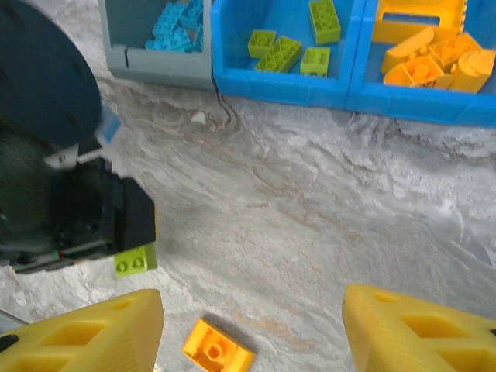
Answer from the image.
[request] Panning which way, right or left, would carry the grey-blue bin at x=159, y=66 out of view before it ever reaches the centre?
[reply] Right
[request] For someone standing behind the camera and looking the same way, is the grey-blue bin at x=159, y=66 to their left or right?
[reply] Left
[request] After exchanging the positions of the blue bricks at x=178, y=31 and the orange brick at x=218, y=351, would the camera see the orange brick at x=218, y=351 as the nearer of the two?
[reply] No
